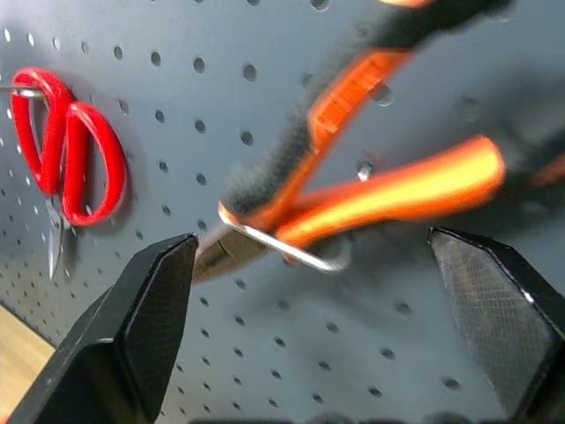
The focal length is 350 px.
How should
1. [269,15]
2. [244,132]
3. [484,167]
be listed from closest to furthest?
[484,167], [269,15], [244,132]

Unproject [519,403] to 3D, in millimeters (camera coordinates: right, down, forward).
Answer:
(47, 38, 68)

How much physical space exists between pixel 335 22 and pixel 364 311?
0.350 ft

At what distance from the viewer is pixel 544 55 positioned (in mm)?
82

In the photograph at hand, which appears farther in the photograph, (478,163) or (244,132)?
(244,132)

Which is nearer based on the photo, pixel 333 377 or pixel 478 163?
pixel 478 163

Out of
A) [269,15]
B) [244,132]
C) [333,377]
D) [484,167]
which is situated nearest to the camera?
[484,167]

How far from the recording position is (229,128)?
13.9cm

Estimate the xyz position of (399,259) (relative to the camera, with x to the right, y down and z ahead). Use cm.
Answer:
(4.3, 1.7, 12.4)

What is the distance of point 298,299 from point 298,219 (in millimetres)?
72

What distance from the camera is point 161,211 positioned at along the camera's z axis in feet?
0.59

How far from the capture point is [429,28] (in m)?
0.07

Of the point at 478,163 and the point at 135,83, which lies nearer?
the point at 478,163

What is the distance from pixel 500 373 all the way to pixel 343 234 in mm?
56

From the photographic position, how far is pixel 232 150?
14.3cm

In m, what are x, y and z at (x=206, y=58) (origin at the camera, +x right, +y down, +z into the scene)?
(-0.028, -0.059, 0.133)

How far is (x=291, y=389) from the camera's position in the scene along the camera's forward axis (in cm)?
18.5

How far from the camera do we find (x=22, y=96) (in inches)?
7.86

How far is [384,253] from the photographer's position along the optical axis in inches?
4.95

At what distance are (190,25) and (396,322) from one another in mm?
140

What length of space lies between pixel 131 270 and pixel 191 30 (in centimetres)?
10.0

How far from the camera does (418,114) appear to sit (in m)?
0.10
